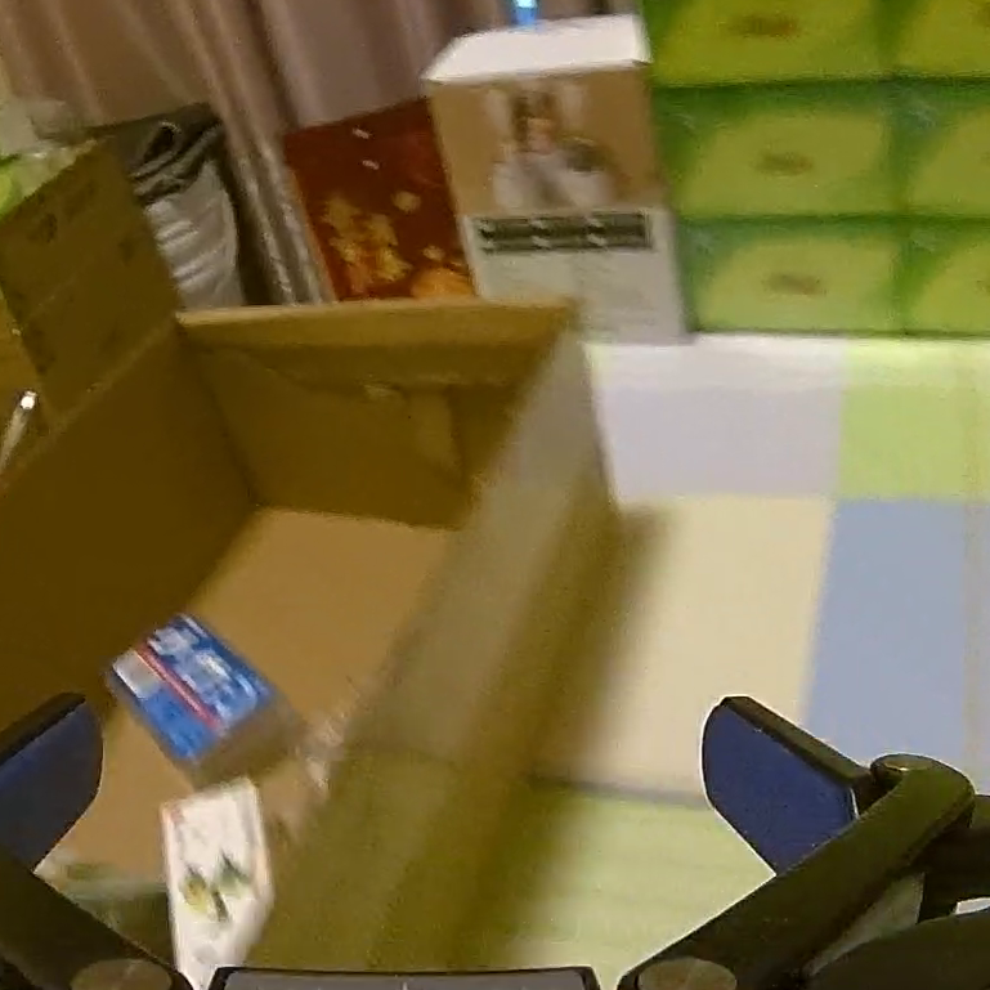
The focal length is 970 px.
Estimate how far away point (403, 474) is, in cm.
47.8
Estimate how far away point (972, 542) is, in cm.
38.1
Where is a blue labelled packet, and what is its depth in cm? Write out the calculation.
Position in the image: (209, 708)
Edges: (157, 743), (249, 663)
Span in pixels = √((249 - 157)² + (743 - 663)²) = 122 px
Real span ≈ 5.2 cm
Depth = focal length · real span / span in pixels = 970 · 5.2 / 122 = 41.3 cm
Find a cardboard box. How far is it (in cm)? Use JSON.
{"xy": [545, 121], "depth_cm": 51.1}
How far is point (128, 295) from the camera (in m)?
1.32
